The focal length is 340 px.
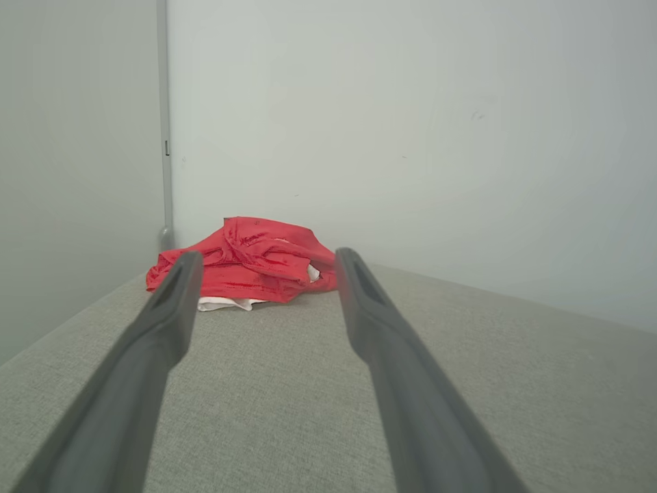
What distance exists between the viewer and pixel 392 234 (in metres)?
0.740

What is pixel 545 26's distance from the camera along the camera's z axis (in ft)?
1.859

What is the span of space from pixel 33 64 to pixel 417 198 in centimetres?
70.1

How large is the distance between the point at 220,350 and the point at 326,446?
13.3 centimetres

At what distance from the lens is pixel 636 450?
0.952 ft

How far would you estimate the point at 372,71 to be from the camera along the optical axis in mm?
640

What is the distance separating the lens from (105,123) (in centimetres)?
58.6

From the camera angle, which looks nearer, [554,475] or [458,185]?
[554,475]

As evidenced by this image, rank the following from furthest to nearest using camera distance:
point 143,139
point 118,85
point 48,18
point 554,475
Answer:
point 143,139
point 118,85
point 48,18
point 554,475

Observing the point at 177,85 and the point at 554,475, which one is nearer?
the point at 554,475

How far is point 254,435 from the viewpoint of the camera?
10.04 inches

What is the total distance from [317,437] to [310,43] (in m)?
0.666

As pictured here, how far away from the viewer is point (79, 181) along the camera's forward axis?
561 millimetres

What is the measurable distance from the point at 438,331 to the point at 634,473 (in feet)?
0.613

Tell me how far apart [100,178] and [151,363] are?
69.4 centimetres

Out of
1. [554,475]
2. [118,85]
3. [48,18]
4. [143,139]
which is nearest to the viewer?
[554,475]

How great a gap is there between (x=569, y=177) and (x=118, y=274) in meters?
0.921

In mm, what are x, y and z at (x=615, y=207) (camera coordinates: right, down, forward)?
(504, -68, 637)

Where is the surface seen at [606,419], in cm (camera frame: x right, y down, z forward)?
(24.2, 15.2, 31.6)

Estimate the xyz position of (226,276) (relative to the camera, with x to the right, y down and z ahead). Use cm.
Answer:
(-12.0, 3.6, 38.5)

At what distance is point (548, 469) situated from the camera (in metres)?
0.266

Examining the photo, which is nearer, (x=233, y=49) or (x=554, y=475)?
(x=554, y=475)

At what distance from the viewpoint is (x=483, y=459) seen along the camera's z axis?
2.11 inches
